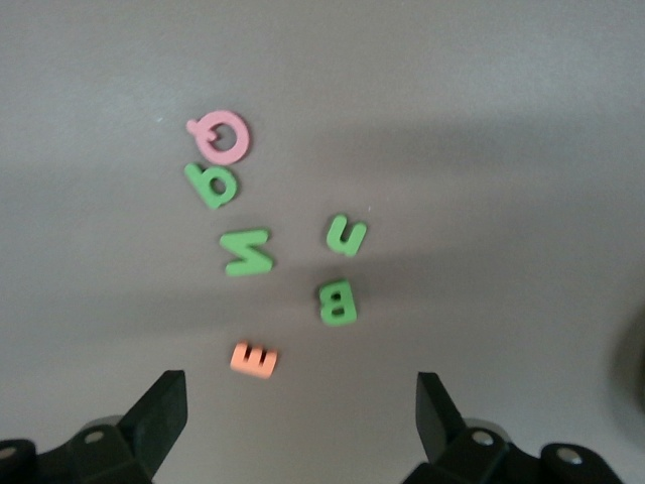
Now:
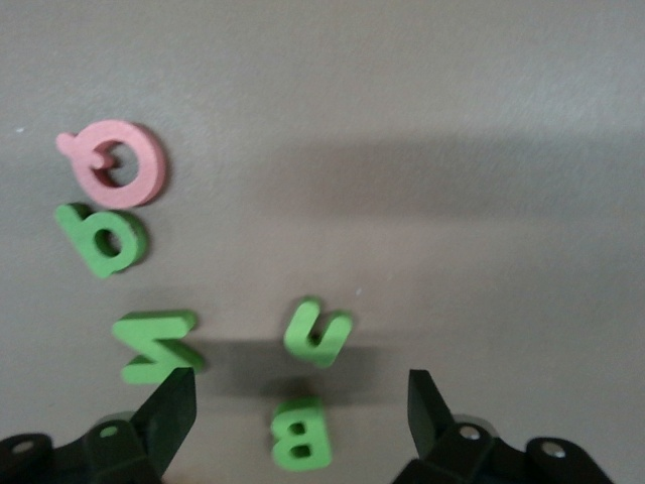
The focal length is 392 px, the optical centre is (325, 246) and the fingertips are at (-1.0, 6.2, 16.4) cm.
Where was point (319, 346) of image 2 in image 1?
[347, 242]
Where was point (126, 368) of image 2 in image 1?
[228, 266]
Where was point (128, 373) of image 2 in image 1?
[230, 269]
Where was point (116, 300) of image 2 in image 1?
[222, 222]
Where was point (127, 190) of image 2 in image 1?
[229, 153]
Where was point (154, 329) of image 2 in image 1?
[246, 239]
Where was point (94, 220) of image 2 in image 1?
[209, 172]
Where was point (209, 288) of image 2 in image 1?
[278, 212]
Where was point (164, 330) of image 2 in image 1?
[252, 239]
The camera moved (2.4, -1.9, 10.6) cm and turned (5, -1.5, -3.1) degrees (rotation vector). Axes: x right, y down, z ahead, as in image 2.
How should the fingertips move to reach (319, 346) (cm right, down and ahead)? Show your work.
Same point in image 1: (347, 242)
Lens distortion: small
Corrected for the turn = (347, 242) rotated by (-5, 1.5, 3.1) degrees = (357, 278)
Parallax in y = 278 - 346 = -68 px
Pixels from centre = 278 - 246 = 32 px
Depth = (focal length · move down - pixels from centre · move ahead) / parallax = (392 · (-1.9) - 32 · 10.6) / (-68) = (-744.8 - 339.2) / (-68) = -1084 / (-68) = 15.9 cm
Right of the camera = (x - centre x) · depth / focal length = (319 - 325) · 15.9 / 392 = -0.2 cm
Down from the camera = (y - centre y) · depth / focal length = (346 - 246) · 15.9 / 392 = 4.1 cm
From the fingertips = (right, down, depth) - fingertips = (-0.2, 4.1, 15.9) - (-1.0, 6.2, 16.4) = (0.8, -2.1, -0.5) cm
If I closed now, would that point be between the fingertips? no
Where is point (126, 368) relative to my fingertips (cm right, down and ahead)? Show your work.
Same point in image 1: (228, 266)
Lens distortion: small
Corrected for the turn = (228, 266) rotated by (-5, 1.5, 3.1) degrees = (236, 295)
Parallax in x = 236 - 126 = 110 px
Pixels from centre = 236 - 325 = -89 px
Depth = (focal length · move right - pixels from centre · move ahead) / parallax = (392 · 2.4 - (-89) · 10.6) / 110 = (940.8 - (-943.4)) / 110 = 1884.2 / 110 = 17.1 cm
Right of the camera = (x - centre x) · depth / focal length = (126 - 325) · 17.1 / 392 = -8.7 cm
Down from the camera = (y - centre y) · depth / focal length = (368 - 246) · 17.1 / 392 = 5.3 cm
From the fingertips = (right, down, depth) - fingertips = (-8.7, 5.3, 17.1) - (-1.0, 6.2, 16.4) = (-7.7, -0.9, 0.7) cm
If I closed now, would that point be between the fingertips? no
